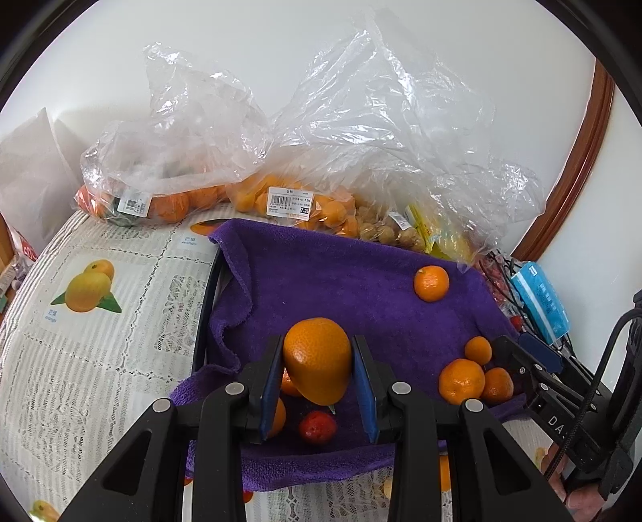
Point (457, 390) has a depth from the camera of 16.7 centimetres.
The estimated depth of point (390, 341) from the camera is 21.8 centimetres.
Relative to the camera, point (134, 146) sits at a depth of 15.5 centimetres.
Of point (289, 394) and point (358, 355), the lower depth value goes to point (358, 355).
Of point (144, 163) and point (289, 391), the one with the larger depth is point (144, 163).
